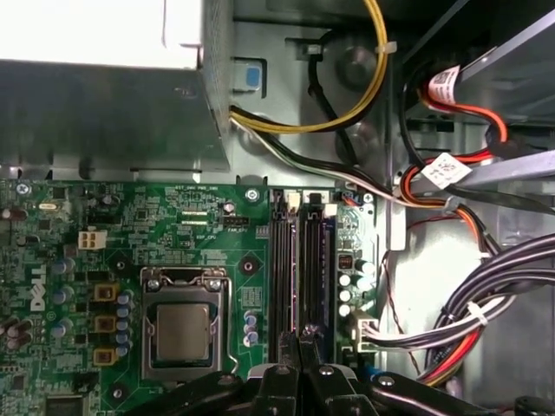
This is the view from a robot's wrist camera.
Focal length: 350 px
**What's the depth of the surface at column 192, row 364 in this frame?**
20.0 centimeters

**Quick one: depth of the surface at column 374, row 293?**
21.5 centimeters

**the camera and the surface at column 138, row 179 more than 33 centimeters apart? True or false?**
false

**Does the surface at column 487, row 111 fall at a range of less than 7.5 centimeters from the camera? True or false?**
false

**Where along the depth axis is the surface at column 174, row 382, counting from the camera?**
20.0 centimeters

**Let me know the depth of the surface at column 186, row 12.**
6.8 centimeters

